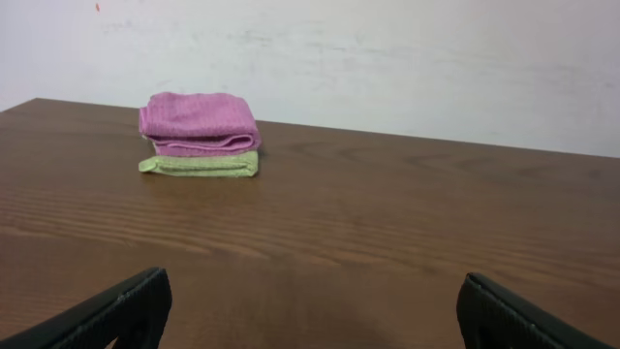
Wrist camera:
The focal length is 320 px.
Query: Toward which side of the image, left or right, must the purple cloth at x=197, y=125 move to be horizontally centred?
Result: right
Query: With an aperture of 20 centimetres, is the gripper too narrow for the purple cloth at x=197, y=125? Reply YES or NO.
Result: NO
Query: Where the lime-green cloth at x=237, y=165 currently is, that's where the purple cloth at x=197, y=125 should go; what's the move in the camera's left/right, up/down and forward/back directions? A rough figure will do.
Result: right 5 centimetres, down 5 centimetres and forward 1 centimetre
